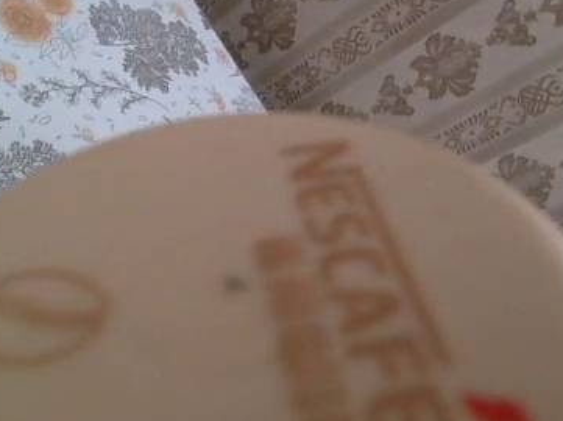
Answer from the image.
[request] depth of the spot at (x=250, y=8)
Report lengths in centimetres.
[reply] 65.6
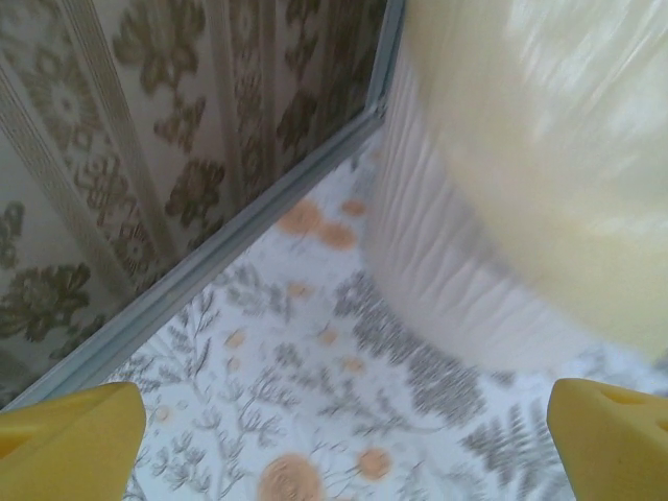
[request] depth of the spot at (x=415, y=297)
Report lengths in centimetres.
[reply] 28.7
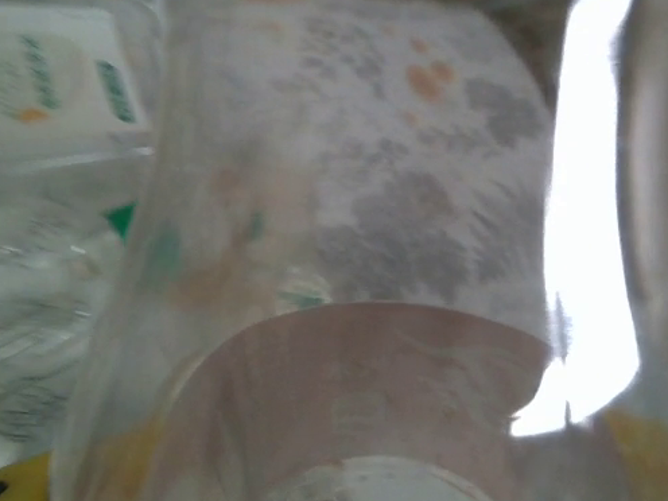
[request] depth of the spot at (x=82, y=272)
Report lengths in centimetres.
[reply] 25.1
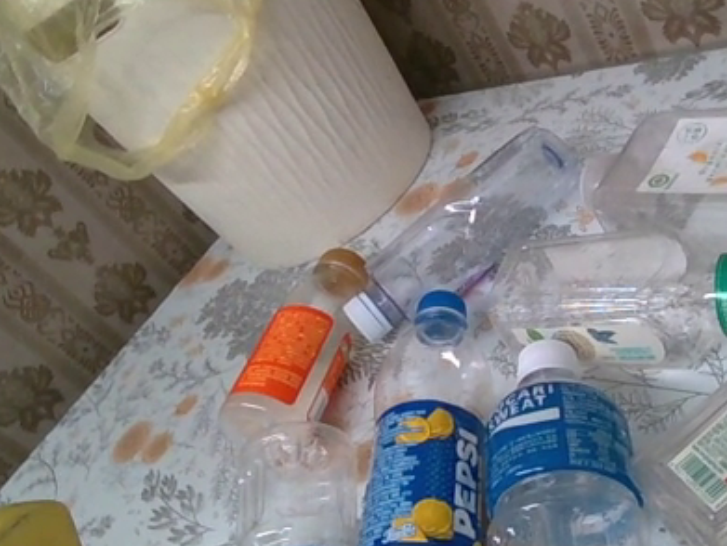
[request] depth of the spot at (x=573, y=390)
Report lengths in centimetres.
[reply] 30.3
